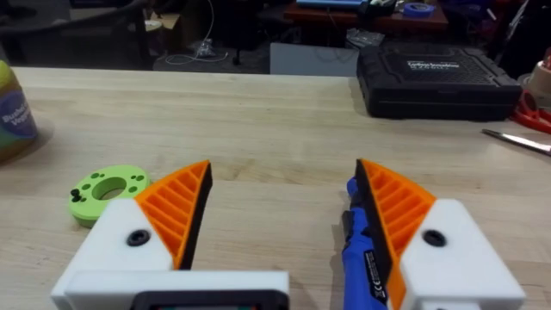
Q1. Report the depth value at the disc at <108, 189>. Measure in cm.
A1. 39.0 centimeters

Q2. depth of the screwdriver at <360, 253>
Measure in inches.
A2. 10.9 inches

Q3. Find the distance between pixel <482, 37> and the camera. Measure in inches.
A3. 113.4 inches

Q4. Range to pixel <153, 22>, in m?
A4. 2.893 meters

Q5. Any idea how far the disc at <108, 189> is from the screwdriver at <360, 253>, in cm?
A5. 30.7 centimeters

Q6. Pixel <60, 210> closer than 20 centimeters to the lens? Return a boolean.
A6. false

